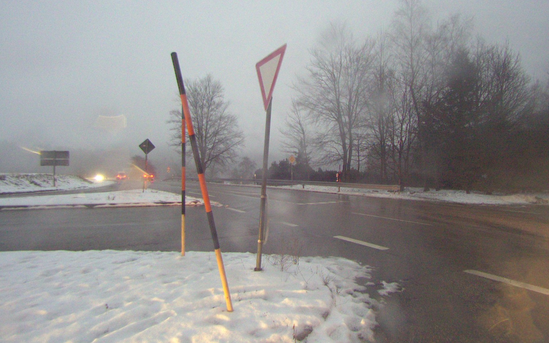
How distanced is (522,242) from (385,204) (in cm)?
689

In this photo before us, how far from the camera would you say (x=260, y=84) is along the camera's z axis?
163 inches

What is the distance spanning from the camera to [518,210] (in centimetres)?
1247

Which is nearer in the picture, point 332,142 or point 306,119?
point 332,142

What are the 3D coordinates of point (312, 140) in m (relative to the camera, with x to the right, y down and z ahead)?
(3.81, -3.00, 31.46)

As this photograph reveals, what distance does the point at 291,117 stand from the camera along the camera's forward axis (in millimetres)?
32914

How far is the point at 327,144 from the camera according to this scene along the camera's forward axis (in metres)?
32.0

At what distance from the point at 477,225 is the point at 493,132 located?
20360mm

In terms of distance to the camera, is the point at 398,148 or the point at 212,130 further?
the point at 212,130

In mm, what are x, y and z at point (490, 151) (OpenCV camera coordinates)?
(16769, -1486, 24364)

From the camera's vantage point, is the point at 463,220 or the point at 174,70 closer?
the point at 174,70

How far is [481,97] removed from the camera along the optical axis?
22229 millimetres

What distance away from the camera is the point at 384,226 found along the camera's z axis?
8.62 m

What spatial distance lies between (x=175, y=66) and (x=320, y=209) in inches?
384

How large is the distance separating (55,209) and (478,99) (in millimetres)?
26181

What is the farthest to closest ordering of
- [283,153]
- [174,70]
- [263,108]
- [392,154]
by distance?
1. [283,153]
2. [392,154]
3. [263,108]
4. [174,70]

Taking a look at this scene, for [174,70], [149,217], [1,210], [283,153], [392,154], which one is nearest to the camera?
[174,70]

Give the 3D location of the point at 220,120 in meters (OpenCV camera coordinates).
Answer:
(-8.12, -7.35, 46.97)

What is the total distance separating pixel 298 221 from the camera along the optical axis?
29.7 ft

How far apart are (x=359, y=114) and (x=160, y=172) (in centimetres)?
4623

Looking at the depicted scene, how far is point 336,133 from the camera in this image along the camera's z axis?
29392 millimetres

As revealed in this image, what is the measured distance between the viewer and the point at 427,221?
9.39 meters

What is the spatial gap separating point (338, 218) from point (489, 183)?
20595 millimetres
